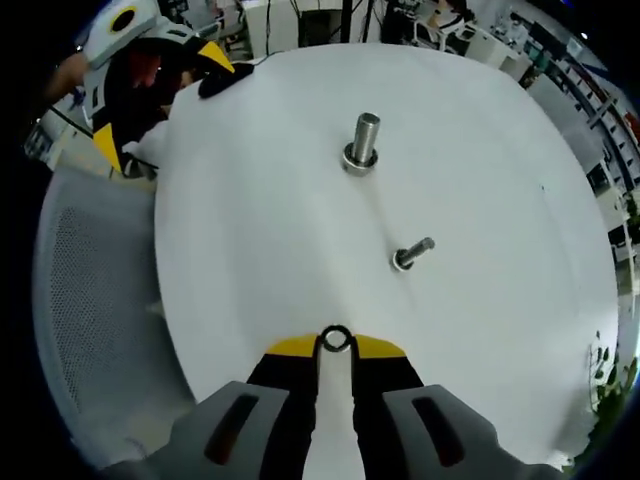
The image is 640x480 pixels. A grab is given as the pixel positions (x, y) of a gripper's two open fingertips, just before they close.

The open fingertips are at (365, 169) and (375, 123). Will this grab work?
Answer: Yes

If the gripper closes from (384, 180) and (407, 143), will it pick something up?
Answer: No

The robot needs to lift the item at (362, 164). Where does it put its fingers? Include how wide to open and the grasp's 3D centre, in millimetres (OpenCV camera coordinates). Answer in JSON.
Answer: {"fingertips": [[328, 138], [397, 150]], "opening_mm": 65, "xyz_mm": [34, -92, 177]}

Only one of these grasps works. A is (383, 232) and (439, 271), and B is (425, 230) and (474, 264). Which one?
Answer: A

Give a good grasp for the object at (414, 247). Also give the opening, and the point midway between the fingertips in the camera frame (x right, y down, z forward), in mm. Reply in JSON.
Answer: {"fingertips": [[379, 260], [440, 249]], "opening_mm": 54, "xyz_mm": [65, 9, 154]}

